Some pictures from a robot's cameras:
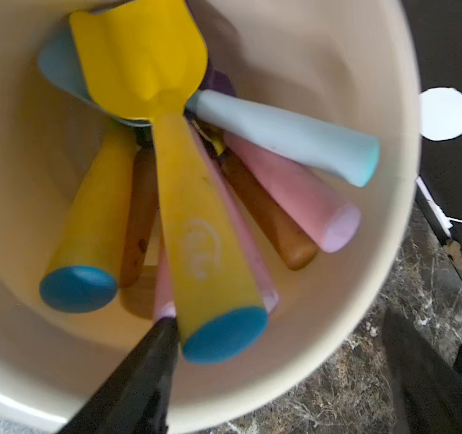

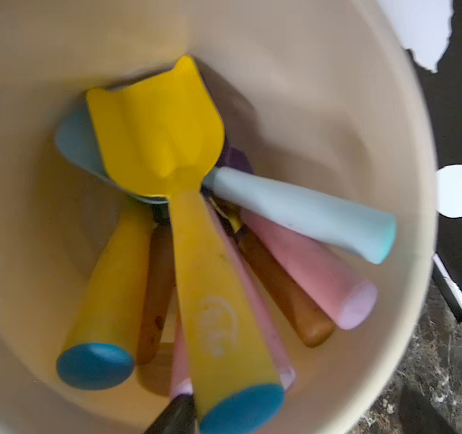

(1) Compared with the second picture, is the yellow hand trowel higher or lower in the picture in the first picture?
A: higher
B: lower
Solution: A
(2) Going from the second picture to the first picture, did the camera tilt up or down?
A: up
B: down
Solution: B
